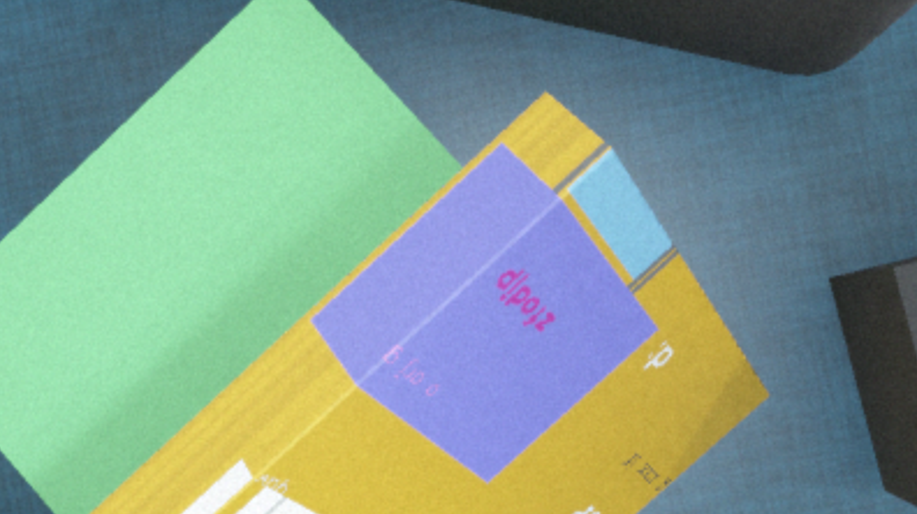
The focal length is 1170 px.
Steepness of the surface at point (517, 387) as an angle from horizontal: 55°
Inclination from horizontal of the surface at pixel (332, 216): 0°
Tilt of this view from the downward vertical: 5°
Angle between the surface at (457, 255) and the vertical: 55°
